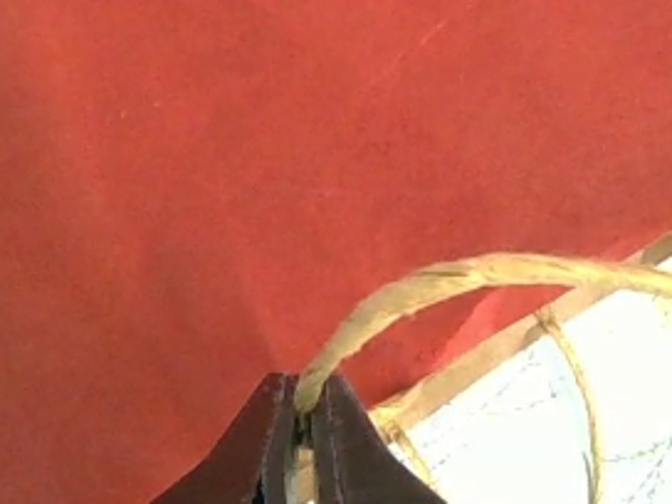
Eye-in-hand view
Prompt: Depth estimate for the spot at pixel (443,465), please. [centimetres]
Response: Approximately 34.4 centimetres

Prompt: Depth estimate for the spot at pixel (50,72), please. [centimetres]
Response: Approximately 18.4 centimetres

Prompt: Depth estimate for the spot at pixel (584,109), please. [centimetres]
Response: Approximately 18.3 centimetres

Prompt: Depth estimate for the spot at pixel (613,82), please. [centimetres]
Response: Approximately 18.4 centimetres

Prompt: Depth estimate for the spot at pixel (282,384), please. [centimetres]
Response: Approximately 13.9 centimetres

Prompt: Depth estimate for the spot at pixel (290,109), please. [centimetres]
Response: Approximately 18.4 centimetres

